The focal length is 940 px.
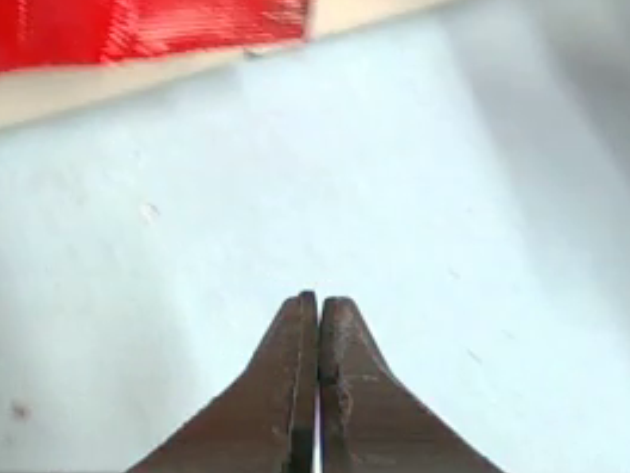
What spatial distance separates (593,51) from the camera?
32.6cm

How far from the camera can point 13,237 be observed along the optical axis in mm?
226

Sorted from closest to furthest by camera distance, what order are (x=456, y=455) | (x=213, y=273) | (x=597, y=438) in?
(x=456, y=455) < (x=213, y=273) < (x=597, y=438)

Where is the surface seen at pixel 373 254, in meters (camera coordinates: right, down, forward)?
(0.017, 0.004, 0.263)

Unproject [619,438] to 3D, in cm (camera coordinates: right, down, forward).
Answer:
(8.9, 5.8, 27.3)

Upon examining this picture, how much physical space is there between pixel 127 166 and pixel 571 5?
17.7 cm

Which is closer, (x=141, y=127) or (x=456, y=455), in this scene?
(x=456, y=455)

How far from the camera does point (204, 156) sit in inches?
9.96

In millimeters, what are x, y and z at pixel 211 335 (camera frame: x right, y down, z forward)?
(-26, 24, 236)

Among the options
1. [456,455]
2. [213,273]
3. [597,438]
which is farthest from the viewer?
[597,438]

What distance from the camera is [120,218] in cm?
23.8

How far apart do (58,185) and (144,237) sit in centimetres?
2.5

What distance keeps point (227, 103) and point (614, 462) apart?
15.1 centimetres

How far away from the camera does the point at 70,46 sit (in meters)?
0.19

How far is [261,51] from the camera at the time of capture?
0.881ft

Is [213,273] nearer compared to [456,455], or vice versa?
[456,455]

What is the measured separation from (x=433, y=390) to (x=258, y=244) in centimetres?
6.2

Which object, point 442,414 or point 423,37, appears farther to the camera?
point 423,37

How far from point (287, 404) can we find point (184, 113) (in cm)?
16.8

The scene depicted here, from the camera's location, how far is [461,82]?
0.977ft

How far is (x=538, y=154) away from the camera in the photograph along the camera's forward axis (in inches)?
11.79

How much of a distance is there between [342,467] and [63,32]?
0.420 ft

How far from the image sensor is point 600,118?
0.32 meters
